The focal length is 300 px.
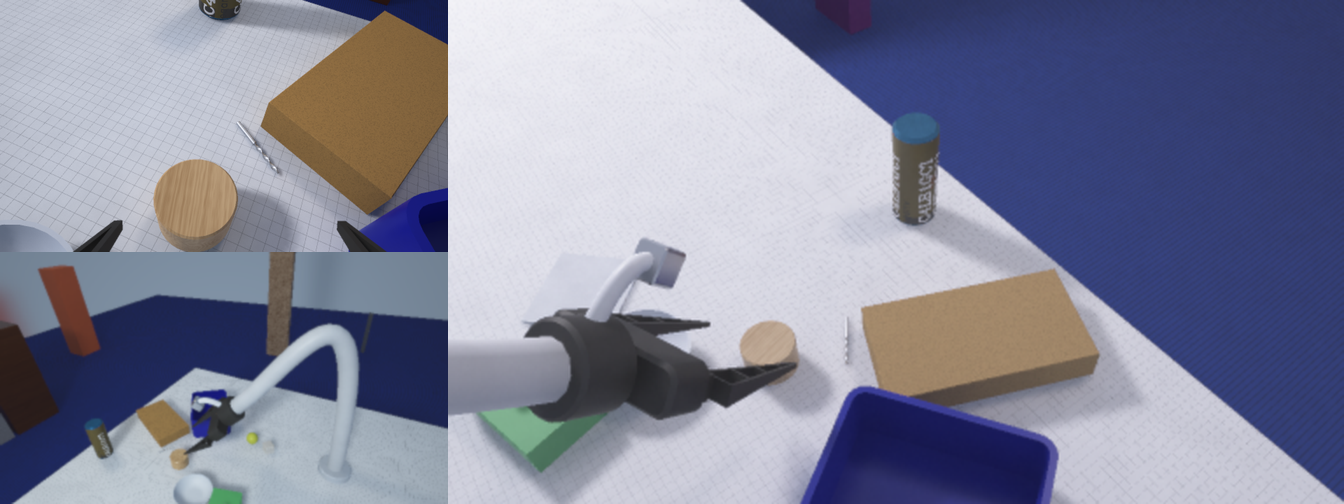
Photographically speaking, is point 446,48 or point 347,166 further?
point 446,48

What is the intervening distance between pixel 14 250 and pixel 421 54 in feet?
1.276

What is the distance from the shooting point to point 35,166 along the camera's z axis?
0.236 meters

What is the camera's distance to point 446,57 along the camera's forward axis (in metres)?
0.308

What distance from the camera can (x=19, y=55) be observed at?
0.992 feet

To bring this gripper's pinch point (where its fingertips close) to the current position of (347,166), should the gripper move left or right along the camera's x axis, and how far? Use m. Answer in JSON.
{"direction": "right", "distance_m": 0.091}

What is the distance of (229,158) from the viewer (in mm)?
257

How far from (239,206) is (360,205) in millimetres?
98

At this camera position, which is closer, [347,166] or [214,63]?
[347,166]

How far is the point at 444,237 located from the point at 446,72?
0.162 meters

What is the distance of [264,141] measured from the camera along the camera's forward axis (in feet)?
0.890

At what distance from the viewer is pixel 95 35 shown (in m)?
0.331

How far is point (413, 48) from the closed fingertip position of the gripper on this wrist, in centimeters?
29.2

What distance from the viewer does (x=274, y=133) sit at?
0.270 metres

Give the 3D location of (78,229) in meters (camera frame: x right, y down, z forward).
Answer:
(-0.104, 0.074, 0.212)

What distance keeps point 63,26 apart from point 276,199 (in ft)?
0.969

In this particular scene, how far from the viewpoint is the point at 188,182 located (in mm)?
202

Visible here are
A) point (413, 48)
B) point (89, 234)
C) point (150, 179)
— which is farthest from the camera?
point (413, 48)

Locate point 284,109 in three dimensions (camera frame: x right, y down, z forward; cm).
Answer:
(5.0, -1.4, 24.7)

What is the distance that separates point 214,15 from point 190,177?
230 millimetres

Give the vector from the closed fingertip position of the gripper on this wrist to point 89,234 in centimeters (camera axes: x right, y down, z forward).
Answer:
(-9.7, 3.1, 7.4)

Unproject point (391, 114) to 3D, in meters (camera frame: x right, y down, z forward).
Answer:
(0.144, -0.010, 0.255)

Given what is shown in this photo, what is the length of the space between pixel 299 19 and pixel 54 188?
1.094ft

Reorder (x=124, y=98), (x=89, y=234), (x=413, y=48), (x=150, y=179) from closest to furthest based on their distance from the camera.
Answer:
(x=89, y=234), (x=150, y=179), (x=124, y=98), (x=413, y=48)

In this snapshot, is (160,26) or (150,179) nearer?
(150,179)

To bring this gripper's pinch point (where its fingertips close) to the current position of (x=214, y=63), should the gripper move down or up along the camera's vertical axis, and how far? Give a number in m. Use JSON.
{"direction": "up", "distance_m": 0.113}

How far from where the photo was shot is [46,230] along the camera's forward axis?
0.183 m
